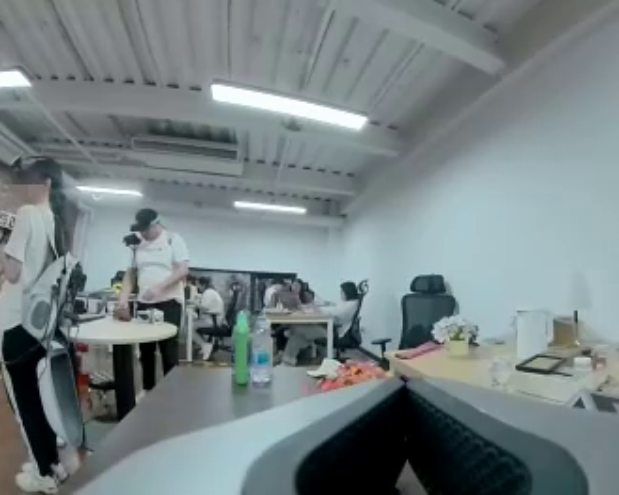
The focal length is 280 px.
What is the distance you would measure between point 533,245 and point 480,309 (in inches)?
29.22

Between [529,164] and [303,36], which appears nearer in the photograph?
[529,164]

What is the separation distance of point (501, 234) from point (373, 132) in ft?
7.035

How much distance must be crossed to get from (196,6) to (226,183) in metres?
3.492

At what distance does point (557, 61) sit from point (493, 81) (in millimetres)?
565

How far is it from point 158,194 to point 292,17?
4.191 m

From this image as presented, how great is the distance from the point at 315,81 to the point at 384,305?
2.960 meters

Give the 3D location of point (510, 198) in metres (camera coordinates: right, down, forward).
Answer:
(1.451, -0.367, 1.692)

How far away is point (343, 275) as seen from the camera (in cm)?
556.3

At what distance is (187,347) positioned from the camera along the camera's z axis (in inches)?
160.51

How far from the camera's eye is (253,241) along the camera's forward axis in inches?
214.06

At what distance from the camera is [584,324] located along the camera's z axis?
1.080m

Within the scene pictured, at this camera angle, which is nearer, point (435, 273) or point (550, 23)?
point (550, 23)

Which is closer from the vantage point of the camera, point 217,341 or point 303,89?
point 303,89

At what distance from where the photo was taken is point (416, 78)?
2.355m

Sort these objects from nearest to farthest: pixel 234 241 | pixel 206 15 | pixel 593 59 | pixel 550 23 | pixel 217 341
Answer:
1. pixel 593 59
2. pixel 550 23
3. pixel 206 15
4. pixel 217 341
5. pixel 234 241

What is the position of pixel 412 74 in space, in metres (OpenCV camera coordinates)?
(0.892, -1.684, 2.315)

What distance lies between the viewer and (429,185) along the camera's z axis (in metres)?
2.798

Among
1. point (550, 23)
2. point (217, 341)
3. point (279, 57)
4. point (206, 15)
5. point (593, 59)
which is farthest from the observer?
point (217, 341)

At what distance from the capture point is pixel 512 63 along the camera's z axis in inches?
58.47

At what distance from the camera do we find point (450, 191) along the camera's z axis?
2.441 m

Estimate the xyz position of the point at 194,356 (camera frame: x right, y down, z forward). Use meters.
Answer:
(-1.741, 1.573, 4.199)

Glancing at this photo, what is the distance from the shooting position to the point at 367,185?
4.427m
